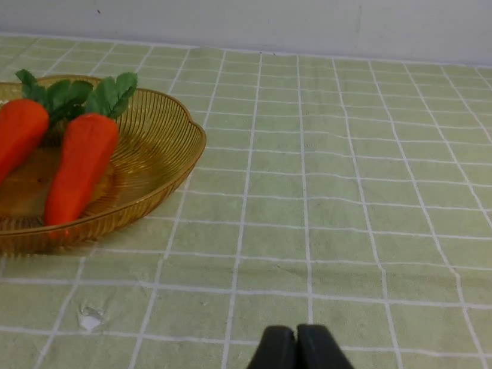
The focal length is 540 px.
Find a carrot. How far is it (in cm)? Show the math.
Location: (90, 141)
Opposite edges: (62, 140), (111, 156)
Size in the image = √((111 − 62)² + (156 − 140)²) = 52 px
Actual size ≈ 3.6 cm
Depth = focal length × actual size ÷ size in the image = 540 × 3.6 ÷ 52 = 37.4 cm
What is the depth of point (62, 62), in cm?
64.7
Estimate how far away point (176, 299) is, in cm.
32.7
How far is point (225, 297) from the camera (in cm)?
33.1
